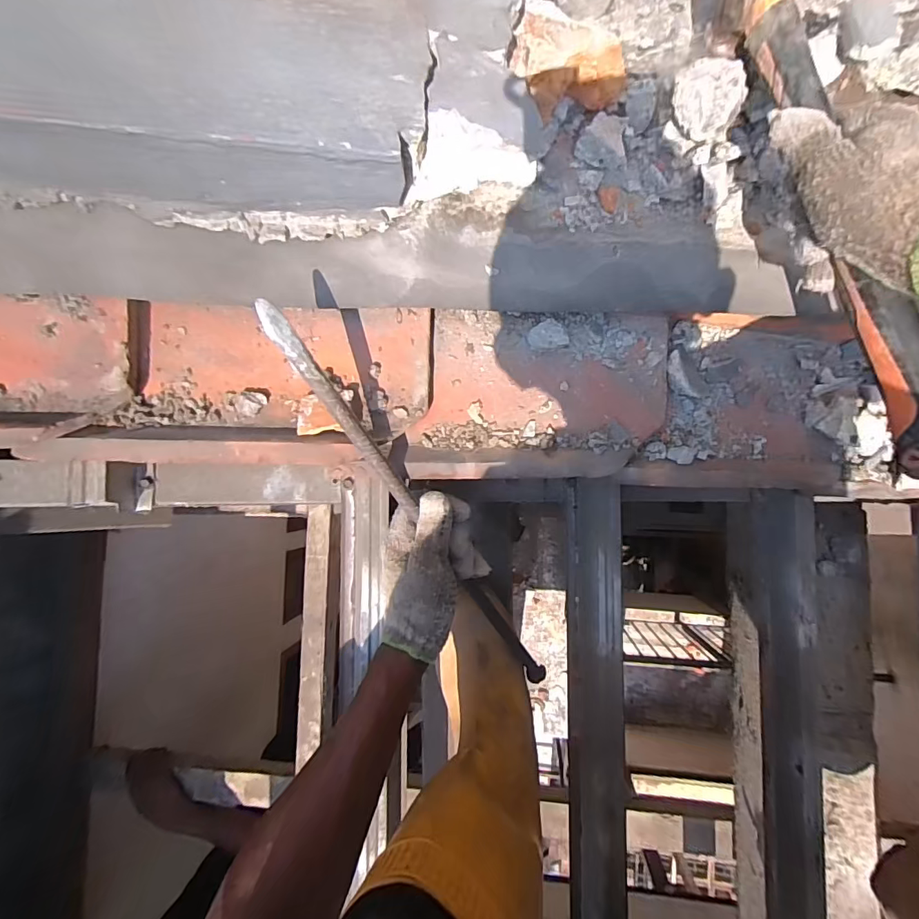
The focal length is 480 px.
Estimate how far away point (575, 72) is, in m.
0.331
